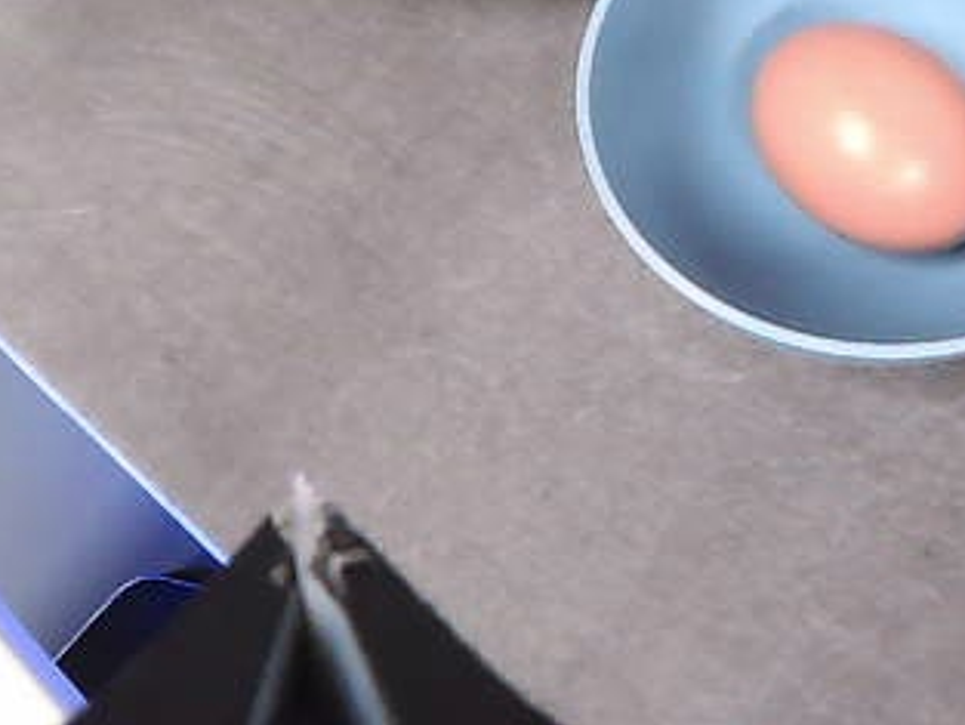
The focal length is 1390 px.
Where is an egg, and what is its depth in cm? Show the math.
Location: (877, 140)
Edges: (831, 230), (922, 48)
Size in pixels = sqrt((922 - 831)**2 + (230 - 48)**2) = 203 px
Physical size ~ 4.4 cm
Distance from the camera = focal length * physical size / size in pixels = 1390 * 4.4 / 203 = 30.1 cm
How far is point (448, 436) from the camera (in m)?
0.34
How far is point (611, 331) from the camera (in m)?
0.34
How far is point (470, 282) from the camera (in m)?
0.35
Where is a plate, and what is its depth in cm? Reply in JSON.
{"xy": [701, 100], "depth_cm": 33.3}
